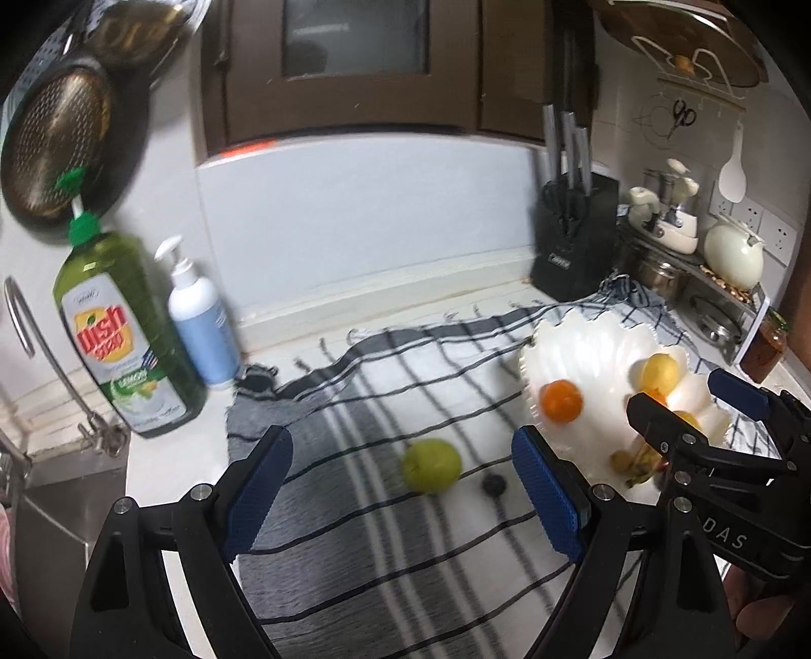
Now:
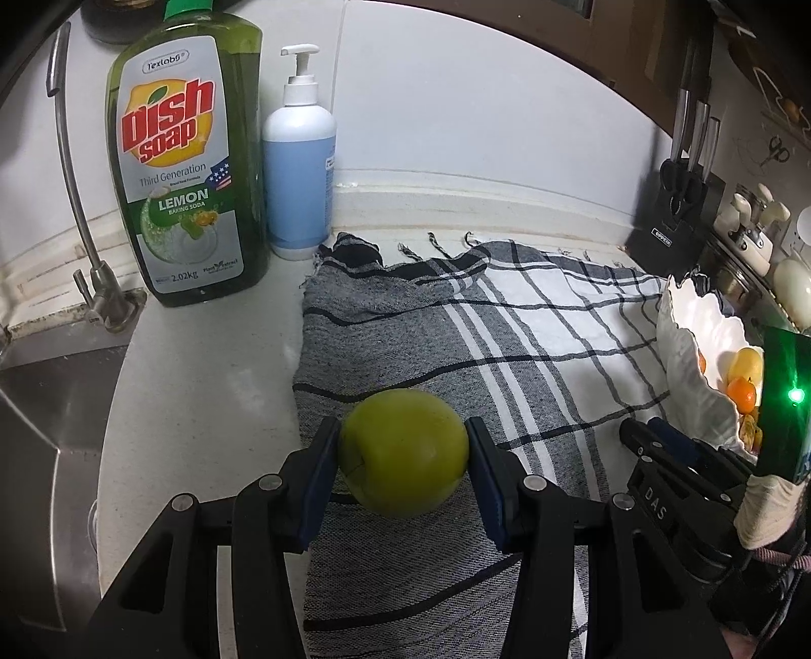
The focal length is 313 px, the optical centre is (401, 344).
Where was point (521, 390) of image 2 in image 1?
[376, 468]
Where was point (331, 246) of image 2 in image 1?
[243, 375]
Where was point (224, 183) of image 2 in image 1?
[154, 363]
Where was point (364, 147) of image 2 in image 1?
[251, 286]
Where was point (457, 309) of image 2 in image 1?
[332, 411]
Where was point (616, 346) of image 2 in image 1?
[484, 404]
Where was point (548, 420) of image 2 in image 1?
[396, 490]
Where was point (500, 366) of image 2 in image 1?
[360, 453]
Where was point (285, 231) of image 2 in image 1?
[208, 374]
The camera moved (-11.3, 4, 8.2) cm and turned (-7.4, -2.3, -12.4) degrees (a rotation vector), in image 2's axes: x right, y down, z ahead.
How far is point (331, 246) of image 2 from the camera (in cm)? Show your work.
Match in image 1: (243, 375)
Lens distortion: too large to triangulate
Depth by eye ≈ 26.3 cm
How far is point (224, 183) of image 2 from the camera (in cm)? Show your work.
Match in image 1: (154, 363)
Lens distortion: too large to triangulate
Depth by eye ≈ 15.8 cm
